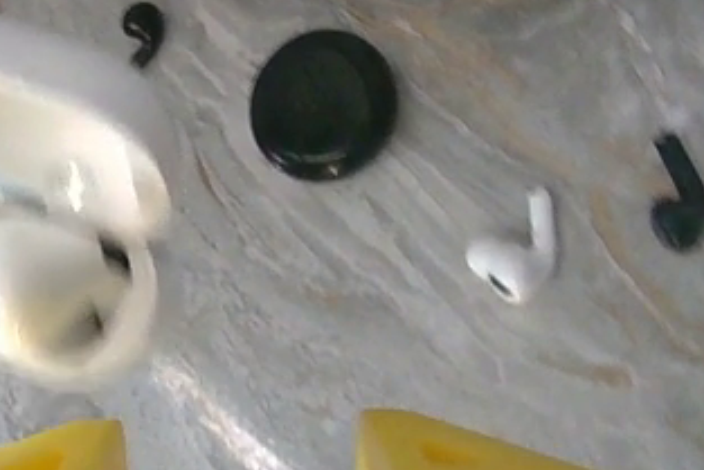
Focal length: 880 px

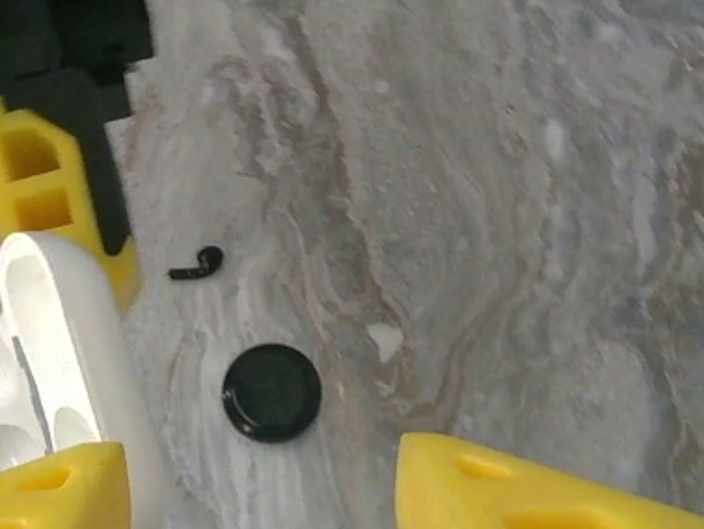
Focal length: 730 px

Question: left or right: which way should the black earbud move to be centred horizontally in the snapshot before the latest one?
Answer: Left

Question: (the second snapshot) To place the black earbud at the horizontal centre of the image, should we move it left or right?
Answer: Right

